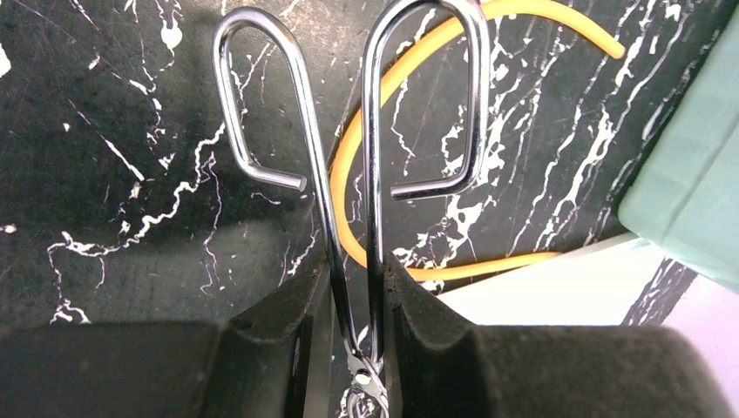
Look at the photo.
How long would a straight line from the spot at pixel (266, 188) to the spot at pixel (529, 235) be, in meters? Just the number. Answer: 0.194
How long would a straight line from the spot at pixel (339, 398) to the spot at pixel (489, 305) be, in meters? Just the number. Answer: 0.117
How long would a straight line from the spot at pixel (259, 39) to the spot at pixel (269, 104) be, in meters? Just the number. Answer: 0.023
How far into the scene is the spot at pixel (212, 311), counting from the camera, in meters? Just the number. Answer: 0.171
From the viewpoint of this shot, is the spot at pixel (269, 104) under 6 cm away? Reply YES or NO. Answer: NO
